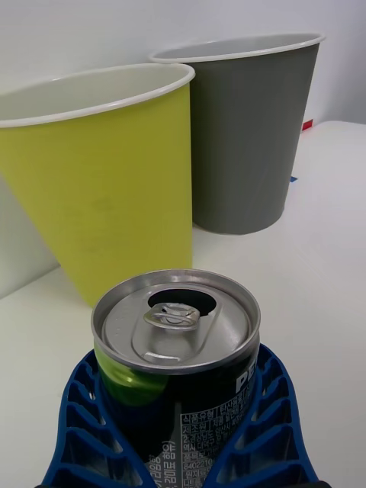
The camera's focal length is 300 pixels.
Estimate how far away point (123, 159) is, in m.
0.234
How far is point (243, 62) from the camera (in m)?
0.296
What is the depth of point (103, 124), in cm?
21.0
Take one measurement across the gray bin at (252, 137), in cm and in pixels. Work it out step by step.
True size: about 29.8 cm
Edges: (235, 40), (262, 229)
Size in pixels = sqrt((262 - 235)^2 + (229 - 40)^2) = 191 px
